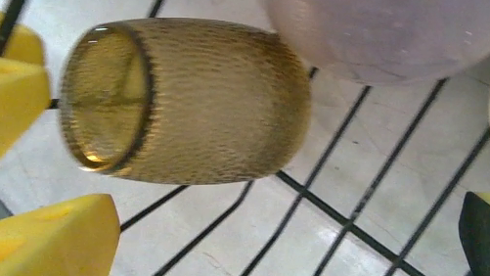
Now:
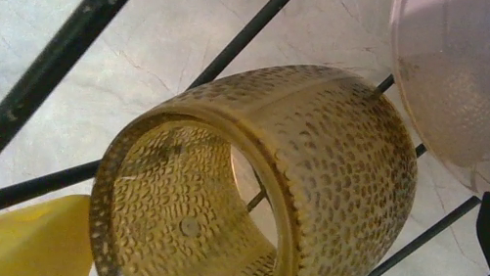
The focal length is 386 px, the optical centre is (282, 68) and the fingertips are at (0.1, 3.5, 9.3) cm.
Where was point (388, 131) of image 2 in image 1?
[265, 48]
